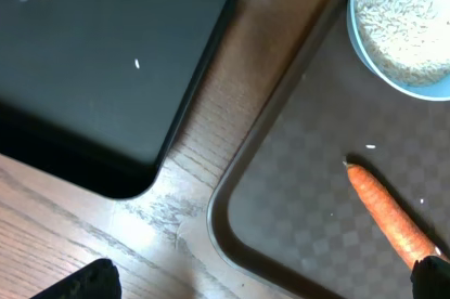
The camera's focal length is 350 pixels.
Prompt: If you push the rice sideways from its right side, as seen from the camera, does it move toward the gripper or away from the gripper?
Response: Toward the gripper.

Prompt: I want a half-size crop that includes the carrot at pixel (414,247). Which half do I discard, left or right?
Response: Left.

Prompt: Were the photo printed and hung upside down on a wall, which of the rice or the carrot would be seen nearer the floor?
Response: The rice.

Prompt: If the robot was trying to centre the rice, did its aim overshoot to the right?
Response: No.

